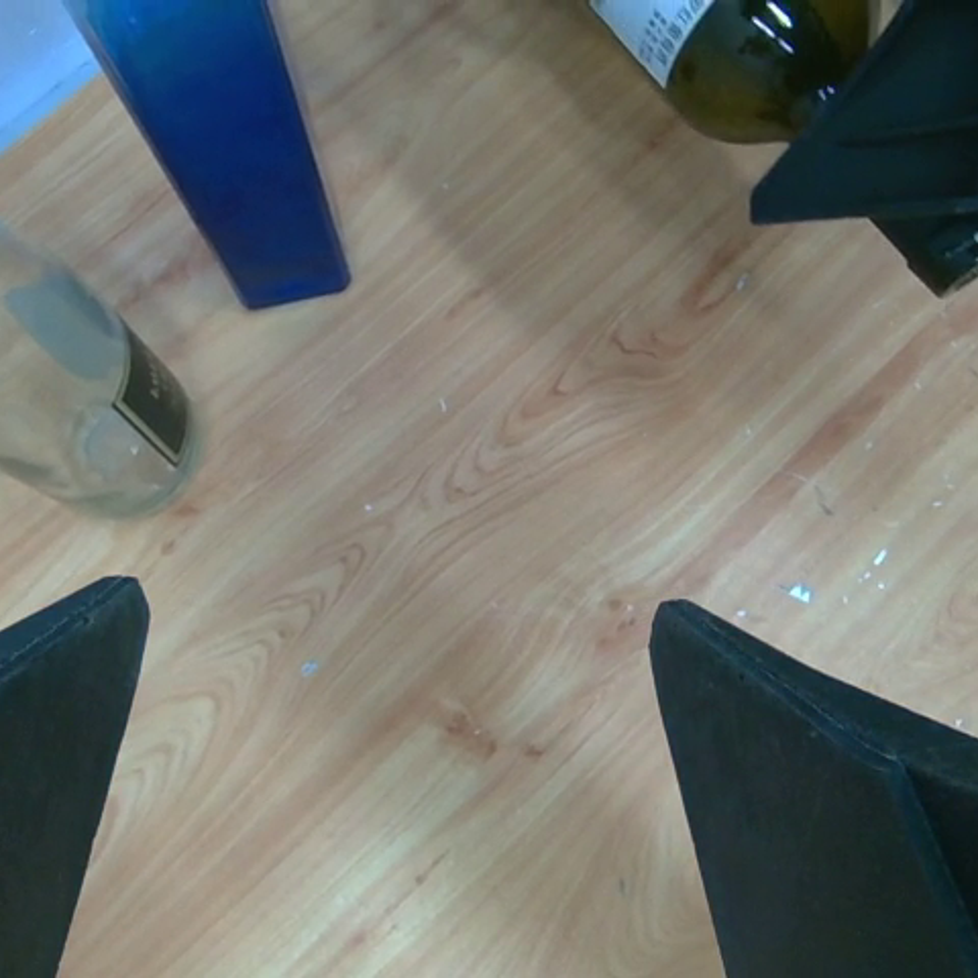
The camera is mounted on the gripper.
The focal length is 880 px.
In the photo, the bottle at pixel <13, 365> is found to the left of the gripper.
The camera sees the label at pixel <151, 406> at a depth of 37.6 cm.
The approach-axis offset between the TCP and the bottle at pixel <13, 365> is 14.2 cm.
The horizontal offset in the image from the tool tip to the label at pixel <151, 406> is 10.8 cm to the left.
